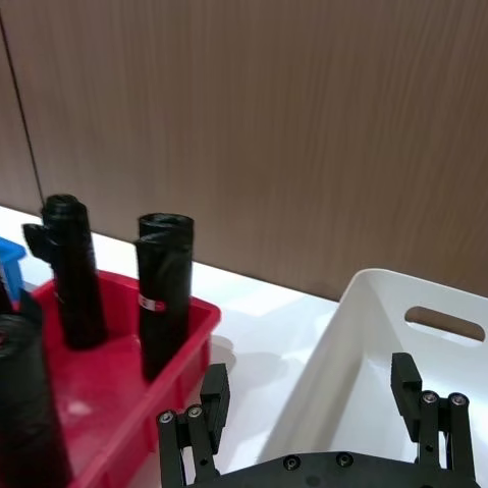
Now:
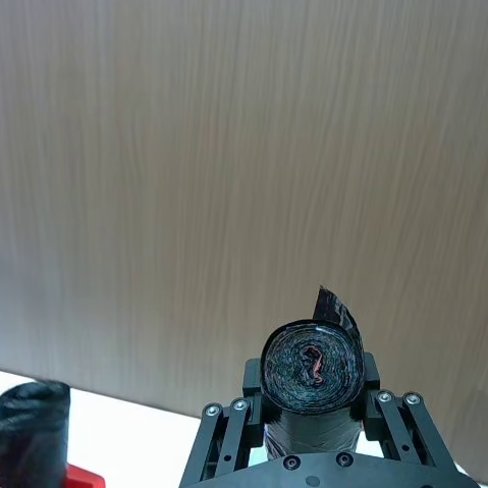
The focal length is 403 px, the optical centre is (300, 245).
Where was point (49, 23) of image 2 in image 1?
out of view
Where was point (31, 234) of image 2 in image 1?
[142, 109]
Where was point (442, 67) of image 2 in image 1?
out of view
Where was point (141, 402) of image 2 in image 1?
[238, 274]
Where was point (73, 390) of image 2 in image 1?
hidden
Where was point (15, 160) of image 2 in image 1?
[129, 32]
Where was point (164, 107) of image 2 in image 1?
out of view
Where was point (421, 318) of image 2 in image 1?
out of view
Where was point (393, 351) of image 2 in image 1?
out of view
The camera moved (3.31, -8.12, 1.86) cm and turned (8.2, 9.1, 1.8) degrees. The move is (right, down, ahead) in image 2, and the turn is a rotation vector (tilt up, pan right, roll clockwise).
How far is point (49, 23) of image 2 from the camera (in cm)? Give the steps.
In image 1: out of view, so can't triangulate
Depth ≈ 38.7 cm
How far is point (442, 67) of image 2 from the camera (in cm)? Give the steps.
In image 1: out of view, so can't triangulate
Depth ≈ 34.7 cm
